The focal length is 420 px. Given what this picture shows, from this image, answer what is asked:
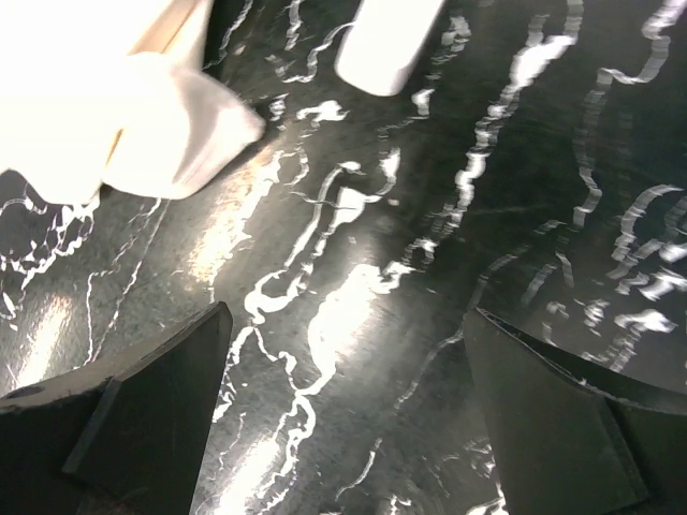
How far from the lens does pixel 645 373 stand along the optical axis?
208 millimetres

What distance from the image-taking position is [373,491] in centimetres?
25.1

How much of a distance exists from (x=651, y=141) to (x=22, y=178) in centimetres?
34.2

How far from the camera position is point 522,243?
8.13 inches

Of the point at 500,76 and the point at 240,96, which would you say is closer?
the point at 500,76

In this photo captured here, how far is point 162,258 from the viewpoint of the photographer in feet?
0.81

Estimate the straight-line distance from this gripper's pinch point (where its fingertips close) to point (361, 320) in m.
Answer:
0.08

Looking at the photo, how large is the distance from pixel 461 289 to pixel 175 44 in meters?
0.18

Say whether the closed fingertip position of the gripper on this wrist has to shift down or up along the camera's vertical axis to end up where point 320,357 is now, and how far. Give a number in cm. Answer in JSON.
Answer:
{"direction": "down", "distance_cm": 3.5}

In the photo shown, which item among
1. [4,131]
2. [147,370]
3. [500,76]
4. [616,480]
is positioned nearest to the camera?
[616,480]

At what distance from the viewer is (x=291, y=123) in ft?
0.71

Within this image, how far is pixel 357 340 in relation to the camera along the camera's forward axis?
0.23m

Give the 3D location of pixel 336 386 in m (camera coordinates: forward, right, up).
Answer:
(0.241, -0.006, -0.072)

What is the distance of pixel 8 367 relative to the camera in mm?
285

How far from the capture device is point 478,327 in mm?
131

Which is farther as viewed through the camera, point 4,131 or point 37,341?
point 37,341

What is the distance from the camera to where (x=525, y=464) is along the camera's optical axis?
0.10 m

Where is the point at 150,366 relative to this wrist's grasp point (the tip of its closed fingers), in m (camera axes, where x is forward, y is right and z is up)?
(-0.058, -0.041, -0.003)

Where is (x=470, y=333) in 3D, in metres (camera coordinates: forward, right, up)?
(0.140, 0.041, -0.024)

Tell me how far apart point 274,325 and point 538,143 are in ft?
0.55

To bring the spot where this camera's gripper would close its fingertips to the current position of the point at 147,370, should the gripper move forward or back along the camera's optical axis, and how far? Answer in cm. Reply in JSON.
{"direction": "back", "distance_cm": 5.9}

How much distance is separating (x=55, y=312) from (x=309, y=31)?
23.3 cm

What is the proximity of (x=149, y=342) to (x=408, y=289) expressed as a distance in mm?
143

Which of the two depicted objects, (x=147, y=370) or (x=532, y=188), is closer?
(x=147, y=370)

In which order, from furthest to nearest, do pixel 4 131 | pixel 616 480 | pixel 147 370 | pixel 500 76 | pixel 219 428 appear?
pixel 219 428, pixel 4 131, pixel 500 76, pixel 147 370, pixel 616 480

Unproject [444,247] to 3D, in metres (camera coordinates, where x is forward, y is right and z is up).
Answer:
(0.214, 0.049, 0.008)

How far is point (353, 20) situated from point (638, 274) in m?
0.18
